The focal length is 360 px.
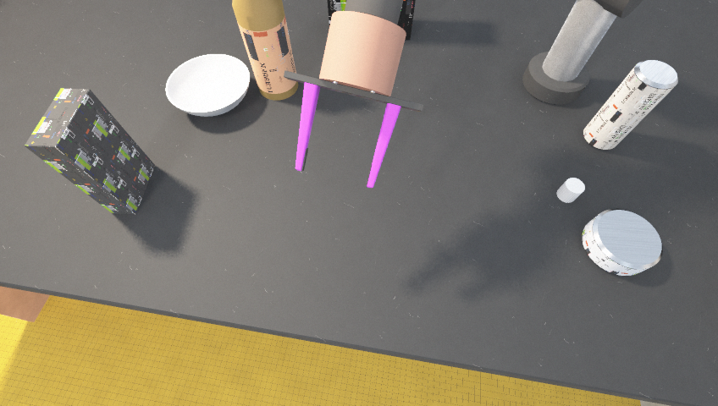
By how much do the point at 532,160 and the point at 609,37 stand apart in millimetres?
366

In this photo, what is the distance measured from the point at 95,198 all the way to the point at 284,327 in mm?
308

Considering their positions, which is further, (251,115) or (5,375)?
(5,375)

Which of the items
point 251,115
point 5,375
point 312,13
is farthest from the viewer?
point 5,375

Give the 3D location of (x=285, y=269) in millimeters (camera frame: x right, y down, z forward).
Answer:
(-97, 88, 478)

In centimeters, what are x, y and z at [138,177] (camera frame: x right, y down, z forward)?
(-31.9, -3.7, 52.2)

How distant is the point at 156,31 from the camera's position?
0.721m

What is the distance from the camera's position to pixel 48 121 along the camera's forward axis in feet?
1.314

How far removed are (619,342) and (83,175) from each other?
67.2 centimetres

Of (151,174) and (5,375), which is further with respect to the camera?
(5,375)

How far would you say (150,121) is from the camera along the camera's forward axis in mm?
606

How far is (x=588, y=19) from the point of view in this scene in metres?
0.509

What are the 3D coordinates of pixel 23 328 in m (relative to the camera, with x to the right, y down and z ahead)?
(-0.950, 0.356, 1.021)

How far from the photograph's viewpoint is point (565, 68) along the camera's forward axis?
57.7cm

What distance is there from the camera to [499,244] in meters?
0.495

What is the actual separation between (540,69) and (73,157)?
68.5cm

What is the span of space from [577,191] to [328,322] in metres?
0.385

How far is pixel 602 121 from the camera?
1.762 feet

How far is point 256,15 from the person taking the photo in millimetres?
492

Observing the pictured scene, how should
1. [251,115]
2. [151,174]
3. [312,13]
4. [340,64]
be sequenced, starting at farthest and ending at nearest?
[312,13] > [251,115] > [151,174] > [340,64]

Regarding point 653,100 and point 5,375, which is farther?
point 5,375

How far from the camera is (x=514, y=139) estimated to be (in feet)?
1.916

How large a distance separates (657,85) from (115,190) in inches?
28.03
